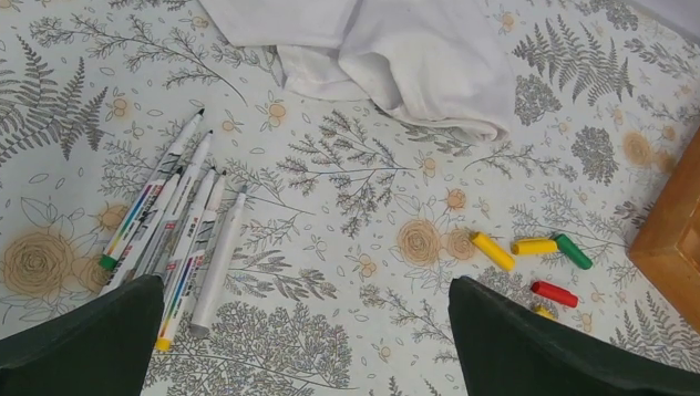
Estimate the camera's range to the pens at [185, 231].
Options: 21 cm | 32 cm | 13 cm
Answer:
32 cm
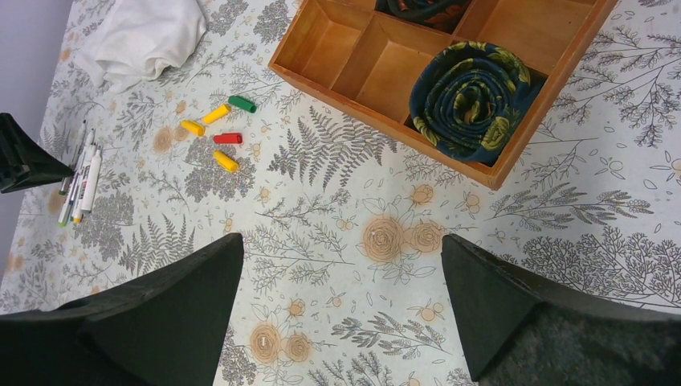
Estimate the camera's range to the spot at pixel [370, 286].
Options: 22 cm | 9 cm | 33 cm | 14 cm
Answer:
33 cm
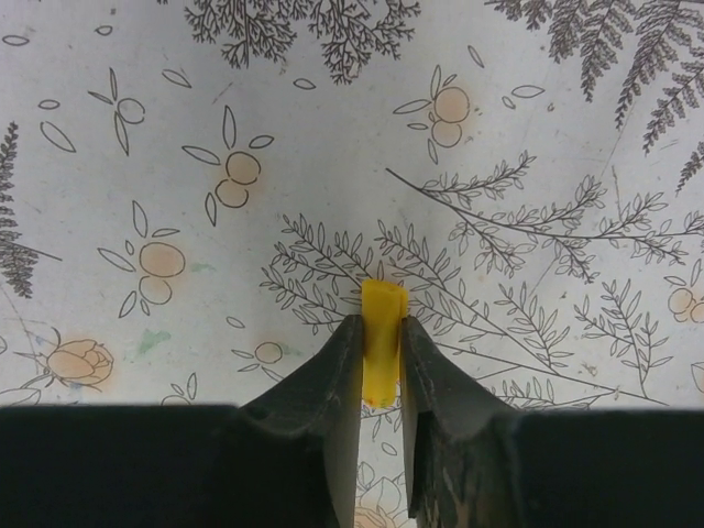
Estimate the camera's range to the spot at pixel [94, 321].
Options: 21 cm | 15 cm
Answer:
15 cm
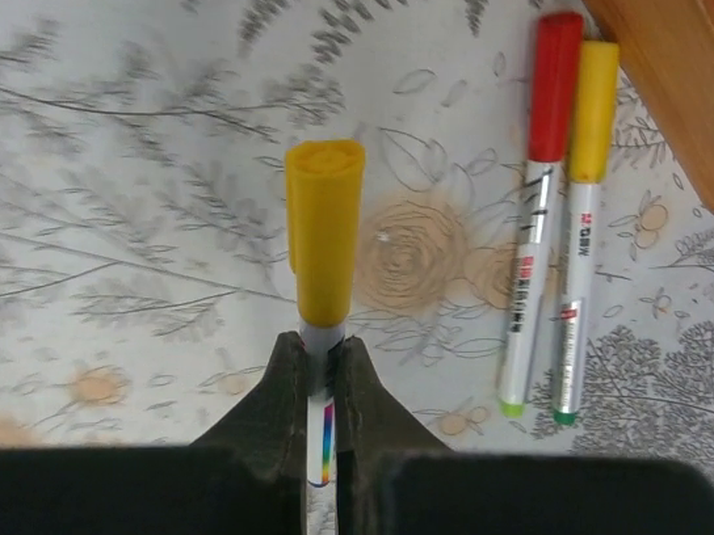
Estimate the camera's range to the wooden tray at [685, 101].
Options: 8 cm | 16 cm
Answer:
16 cm
